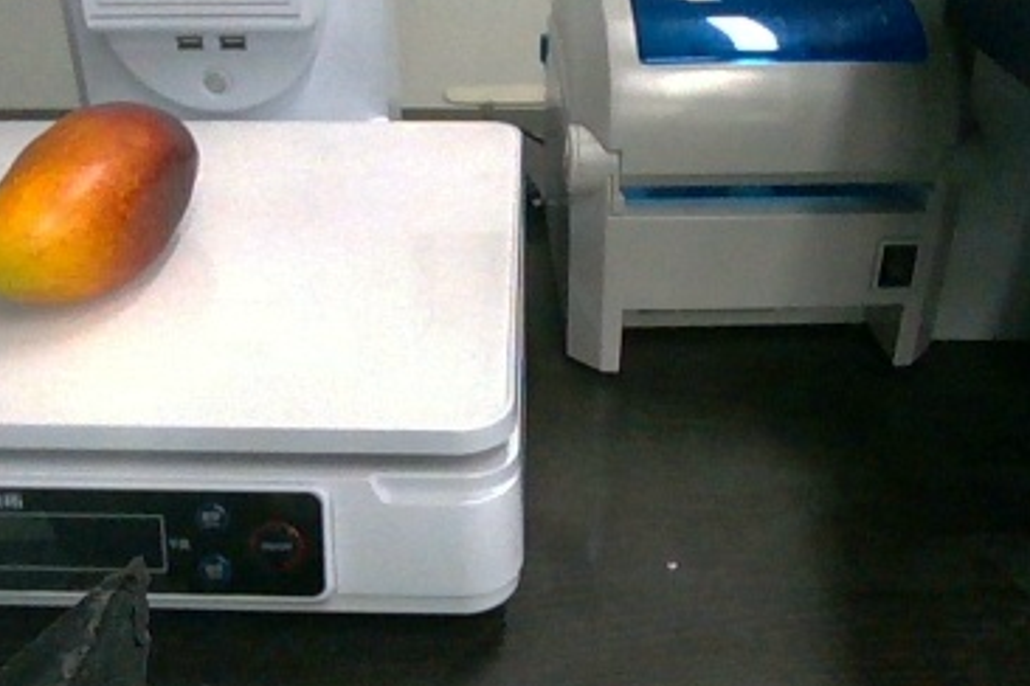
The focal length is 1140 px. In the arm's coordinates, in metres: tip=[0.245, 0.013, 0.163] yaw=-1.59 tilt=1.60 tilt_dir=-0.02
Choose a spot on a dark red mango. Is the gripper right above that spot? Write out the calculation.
Dark red mango: pixel (80, 201)
Going straight down, the gripper lands: below the picture
Error right in the picture: about -0.157 m
Error up in the picture: about 0.288 m
Picture right, in the arm's axes = (cos(yaw), sin(yaw)) = (cos(-1.59), sin(-1.59)) = (-0.019, -1.000)
Picture up, in the arm's axes = (-sin(yaw), cos(yaw)) = (1.000, -0.019)
Move = error right * picture right + error up * picture up = -0.157 * (-0.019, -1.000) + 0.288 * (1.000, -0.019) = (0.291, 0.152) m
Goal = tip + move = (0.245, 0.013) + (0.291, 0.152) = (0.536, 0.165) m
Length of the move = sqrt(0.291^2 + 0.152^2) = 0.328 m
Lined up (within 0.02 m)? 0.328 >= 0.02, so no
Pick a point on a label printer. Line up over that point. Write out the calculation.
Label printer: pixel (755, 141)
Going straight down, the gripper lands: below the picture
Error right in the picture: about 0.097 m
Error up in the picture: about 0.391 m
Picture right, in the arm's axes = (cos(yaw), sin(yaw)) = (cos(-1.59), sin(-1.59)) = (-0.019, -1.000)
Picture up, in the arm's axes = (-sin(yaw), cos(yaw)) = (1.000, -0.019)
Move = error right * picture right + error up * picture up = 0.097 * (-0.019, -1.000) + 0.391 * (1.000, -0.019) = (0.389, -0.104) m
Goal = tip + move = (0.245, 0.013) + (0.389, -0.104) = (0.634, -0.091) m
Length of the move = sqrt(0.389^2 + (-0.104)^2) = 0.403 m
Lined up before moving (within 0.02 m)? 0.403 >= 0.02, so no
